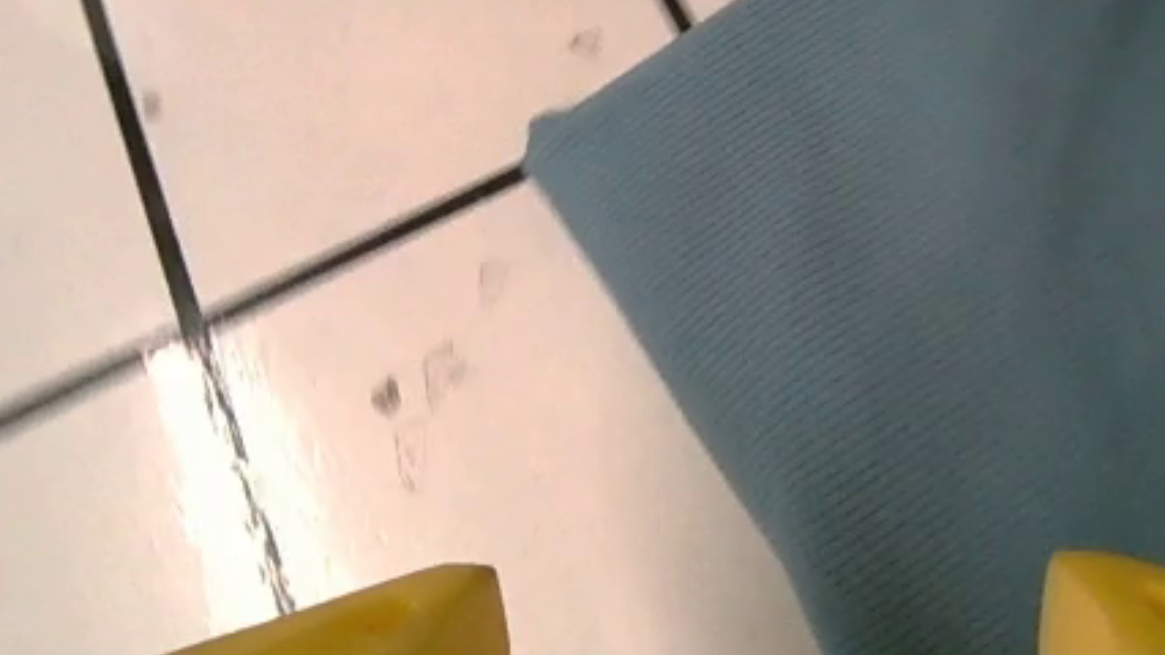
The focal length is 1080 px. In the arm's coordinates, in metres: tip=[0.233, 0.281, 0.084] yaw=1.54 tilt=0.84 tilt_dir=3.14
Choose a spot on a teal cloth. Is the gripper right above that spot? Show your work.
Teal cloth: pixel (1144, 200)
Spot straight below the gripper: (784, 631)
Offset right in the picture ~ 0.054 m
Offset up in the picture ~ 0.057 m
Picture right, in the arm's axes = (cos(yaw), sin(yaw)) = (cos(1.54), sin(1.54)) = (0.031, 1.000)
Picture up, in the arm's axes = (-sin(yaw), cos(yaw)) = (-1.000, 0.031)
Move = offset right * picture right + offset up * picture up = 0.054 * (0.031, 1.000) + 0.057 * (-1.000, 0.031) = (-0.055, 0.056) m
Goal = tip + move = (0.233, 0.281) + (-0.055, 0.056) = (0.178, 0.337) m
Length of the move = sqrt((-0.055)**2 + 0.056**2) = 0.078 m
Lined up (within 0.02 m)? 0.078 >= 0.02, so no
